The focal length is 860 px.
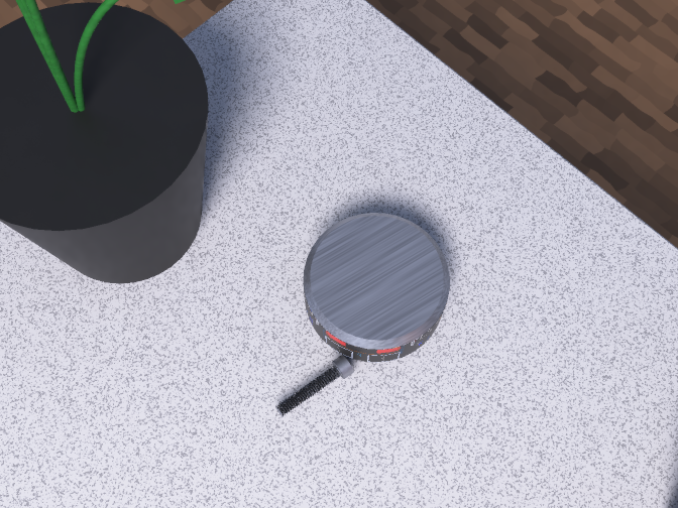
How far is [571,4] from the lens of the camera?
1.62 meters

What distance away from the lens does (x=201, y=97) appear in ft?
1.43

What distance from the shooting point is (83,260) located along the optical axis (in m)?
0.47

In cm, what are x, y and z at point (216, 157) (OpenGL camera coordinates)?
(-8.0, 6.3, -56.1)

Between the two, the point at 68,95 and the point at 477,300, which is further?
the point at 477,300

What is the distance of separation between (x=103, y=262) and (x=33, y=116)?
3.46 inches

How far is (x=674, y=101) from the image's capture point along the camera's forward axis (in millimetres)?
1542

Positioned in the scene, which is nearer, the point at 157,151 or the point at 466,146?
the point at 157,151

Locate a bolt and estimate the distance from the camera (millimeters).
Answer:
(317,384), 493 millimeters

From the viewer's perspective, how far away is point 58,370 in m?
0.50

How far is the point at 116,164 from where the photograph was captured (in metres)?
0.42

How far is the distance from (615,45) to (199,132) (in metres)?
1.34

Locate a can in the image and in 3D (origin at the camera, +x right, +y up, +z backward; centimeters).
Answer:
(375, 286), at (2.1, -1.9, -48.9)

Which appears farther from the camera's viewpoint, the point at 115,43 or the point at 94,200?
the point at 115,43

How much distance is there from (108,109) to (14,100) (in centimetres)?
4.8

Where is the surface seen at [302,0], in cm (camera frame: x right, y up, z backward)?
(-2.6, 18.2, -61.2)

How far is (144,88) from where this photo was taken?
43.8 cm

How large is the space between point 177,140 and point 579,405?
27.4 cm

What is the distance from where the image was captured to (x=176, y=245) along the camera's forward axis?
0.50 m
